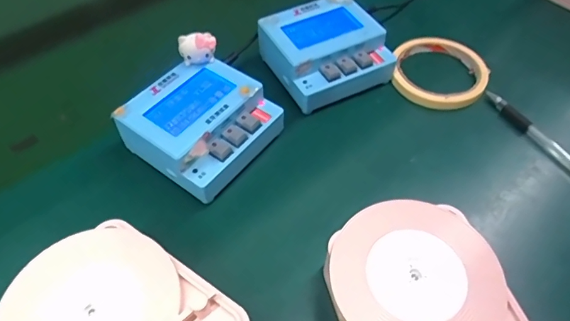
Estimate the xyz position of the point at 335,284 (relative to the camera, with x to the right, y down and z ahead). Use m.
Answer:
(0.029, 0.073, 0.258)

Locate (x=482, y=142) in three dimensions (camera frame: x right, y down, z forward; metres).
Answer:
(0.179, -0.016, 0.394)

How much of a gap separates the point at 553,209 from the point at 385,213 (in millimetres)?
157

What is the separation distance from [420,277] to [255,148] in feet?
0.54

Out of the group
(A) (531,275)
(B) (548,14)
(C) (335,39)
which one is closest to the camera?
(A) (531,275)

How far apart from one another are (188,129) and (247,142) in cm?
4.8

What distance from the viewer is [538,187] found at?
0.36 meters

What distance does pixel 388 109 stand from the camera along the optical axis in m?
0.41

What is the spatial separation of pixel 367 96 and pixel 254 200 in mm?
155

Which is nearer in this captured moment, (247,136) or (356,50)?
(247,136)

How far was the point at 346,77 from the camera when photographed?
396 mm

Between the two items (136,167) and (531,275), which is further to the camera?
(136,167)

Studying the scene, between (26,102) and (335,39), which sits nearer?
(335,39)

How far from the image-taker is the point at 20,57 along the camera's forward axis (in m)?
0.63

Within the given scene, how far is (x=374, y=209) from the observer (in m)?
0.29

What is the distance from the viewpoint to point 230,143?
34.7cm

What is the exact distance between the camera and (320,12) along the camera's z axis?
1.429 ft

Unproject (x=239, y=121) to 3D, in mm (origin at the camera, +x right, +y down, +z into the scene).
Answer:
(-37, -32, 357)

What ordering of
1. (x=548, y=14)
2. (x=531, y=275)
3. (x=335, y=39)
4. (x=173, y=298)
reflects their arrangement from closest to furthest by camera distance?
(x=173, y=298), (x=531, y=275), (x=335, y=39), (x=548, y=14)

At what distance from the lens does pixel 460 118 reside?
41.1 cm

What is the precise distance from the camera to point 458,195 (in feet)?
1.17

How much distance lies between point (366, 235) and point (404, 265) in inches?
1.17

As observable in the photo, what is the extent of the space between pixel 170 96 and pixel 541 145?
0.32m
